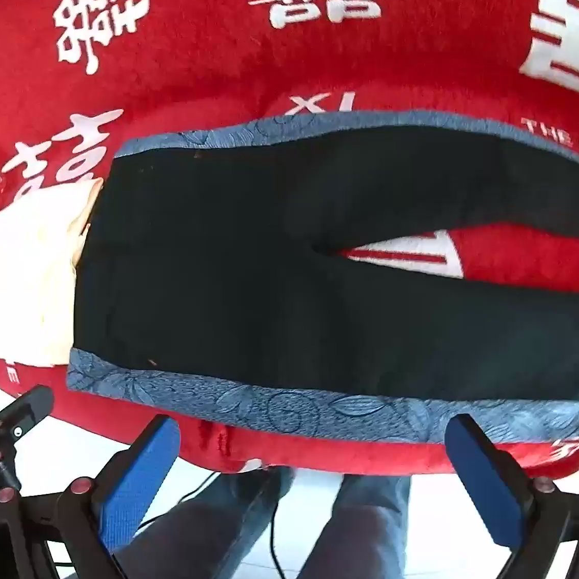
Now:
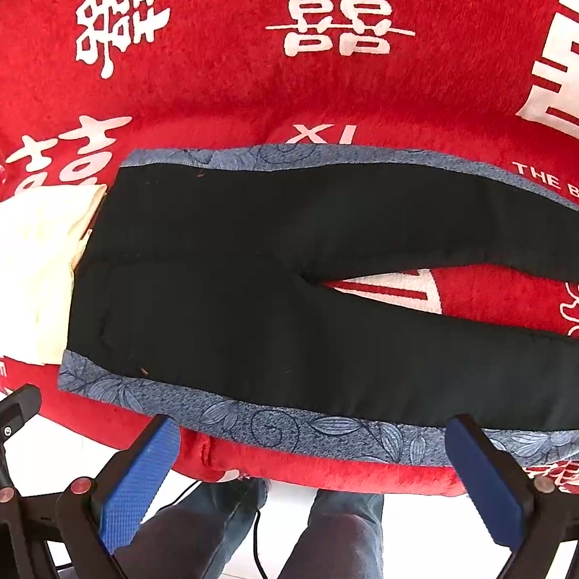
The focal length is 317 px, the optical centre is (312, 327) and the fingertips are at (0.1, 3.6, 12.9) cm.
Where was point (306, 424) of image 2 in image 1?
[326, 406]
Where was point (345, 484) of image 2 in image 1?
[373, 467]
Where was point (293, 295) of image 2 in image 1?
[304, 270]
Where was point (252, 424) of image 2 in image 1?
[268, 409]
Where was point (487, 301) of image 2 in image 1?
[510, 263]
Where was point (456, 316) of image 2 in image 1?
[478, 280]
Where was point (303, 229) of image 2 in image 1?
[309, 199]
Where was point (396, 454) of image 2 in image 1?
[424, 432]
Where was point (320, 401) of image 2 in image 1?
[342, 380]
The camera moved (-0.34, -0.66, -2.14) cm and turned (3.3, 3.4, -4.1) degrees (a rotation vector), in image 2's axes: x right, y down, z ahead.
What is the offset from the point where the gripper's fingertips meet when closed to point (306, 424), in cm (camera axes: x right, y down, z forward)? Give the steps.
Same point in image 1: (326, 406)
Lens distortion: small
With the camera's turn undone = (326, 406) rotated by (-3.3, -3.4, 4.1) degrees = (301, 426)
Parallax in x = 301 − 306 = -5 px, too small to triangulate
Depth by eye ≈ 29.4 cm
Right of the camera ≈ -0.5 cm
Down from the camera ≈ 9.3 cm
Offset = (right, down, depth) − fingertips = (-0.5, 9.3, 29.4) − (0.1, 3.6, 12.9) = (-0.6, 5.7, 16.5) cm
Would the fingertips close on that exact spot? no
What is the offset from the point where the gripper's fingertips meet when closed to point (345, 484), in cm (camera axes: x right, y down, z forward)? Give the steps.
Same point in image 1: (373, 467)
Lens distortion: too large to triangulate
Depth by eye ≈ 32.5 cm
Right of the camera ≈ 3.7 cm
Down from the camera ≈ 17.8 cm
Offset = (right, down, depth) − fingertips = (3.7, 17.8, 32.5) − (0.1, 3.6, 12.9) = (3.6, 14.2, 19.6) cm
Would the fingertips close on that exact spot? no
